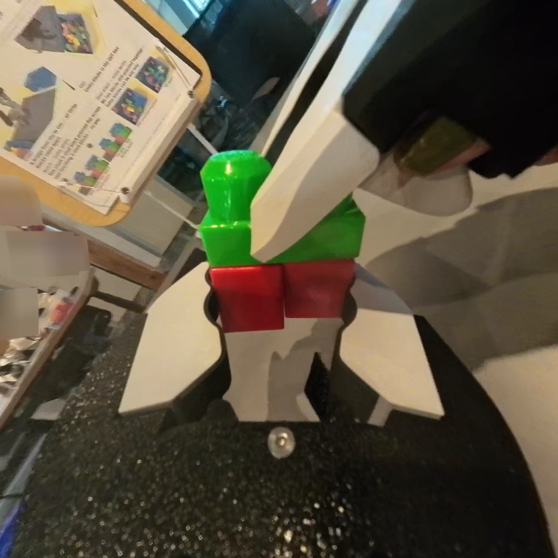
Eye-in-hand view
**Question:** Can you tell how far the spot at pixel column 450, row 293 is from the camera? Tell me briefly.
**Answer:** Looks like 15.2 cm.

**Question:** Can you tell how far the spot at pixel column 123, row 210 is from the camera? Tell me briefly.
**Answer:** Looks like 38.0 cm.

**Question:** Can you tell how far the spot at pixel column 368, row 197 is from the camera? Tell me briefly.
**Answer:** Looks like 24.3 cm.

**Question:** Can you tell how far the spot at pixel column 233, row 403 is from the camera? Tell me briefly.
**Answer:** Looks like 23.5 cm.

**Question:** Can you tell how far the spot at pixel column 21, row 382 is from the camera? Tell me briefly.
**Answer:** Looks like 130.4 cm.

